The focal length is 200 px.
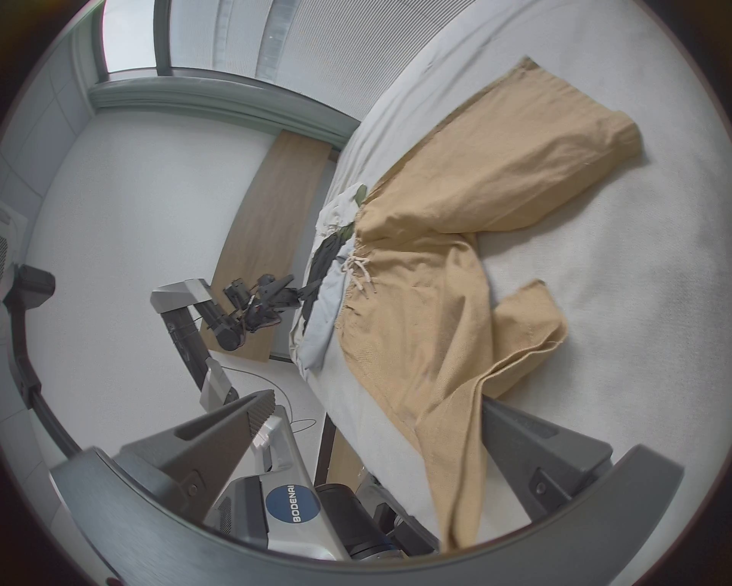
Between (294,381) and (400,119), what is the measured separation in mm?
1300

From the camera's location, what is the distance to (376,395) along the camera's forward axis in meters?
0.25

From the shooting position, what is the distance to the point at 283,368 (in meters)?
1.06

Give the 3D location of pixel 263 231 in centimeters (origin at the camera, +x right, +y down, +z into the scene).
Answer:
(-57.4, -35.0, 101.0)

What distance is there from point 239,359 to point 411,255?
1108 millimetres

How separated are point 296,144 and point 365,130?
62.1 centimetres

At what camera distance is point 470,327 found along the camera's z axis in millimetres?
137

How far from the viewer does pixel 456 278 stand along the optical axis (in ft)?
0.57

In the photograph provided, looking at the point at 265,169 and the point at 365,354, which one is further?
the point at 265,169

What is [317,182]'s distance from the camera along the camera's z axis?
116.6cm

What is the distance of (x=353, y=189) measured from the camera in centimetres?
56.0

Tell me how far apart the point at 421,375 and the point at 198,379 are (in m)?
0.51

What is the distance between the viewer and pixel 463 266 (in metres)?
0.17

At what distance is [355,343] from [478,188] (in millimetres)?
298

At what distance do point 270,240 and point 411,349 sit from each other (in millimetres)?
1049

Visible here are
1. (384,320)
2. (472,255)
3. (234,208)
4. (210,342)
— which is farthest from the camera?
(234,208)

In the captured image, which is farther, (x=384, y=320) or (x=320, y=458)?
(x=320, y=458)

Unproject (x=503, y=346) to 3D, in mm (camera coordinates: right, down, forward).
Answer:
(107, 41, 132)

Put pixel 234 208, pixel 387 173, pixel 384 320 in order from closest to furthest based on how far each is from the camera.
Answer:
1. pixel 384 320
2. pixel 387 173
3. pixel 234 208

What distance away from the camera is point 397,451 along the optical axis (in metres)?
0.20

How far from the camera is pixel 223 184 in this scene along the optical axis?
3.178 feet

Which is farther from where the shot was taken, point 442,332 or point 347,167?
point 347,167

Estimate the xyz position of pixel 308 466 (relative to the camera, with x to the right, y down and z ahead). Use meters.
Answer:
(-0.393, 1.182, 1.061)
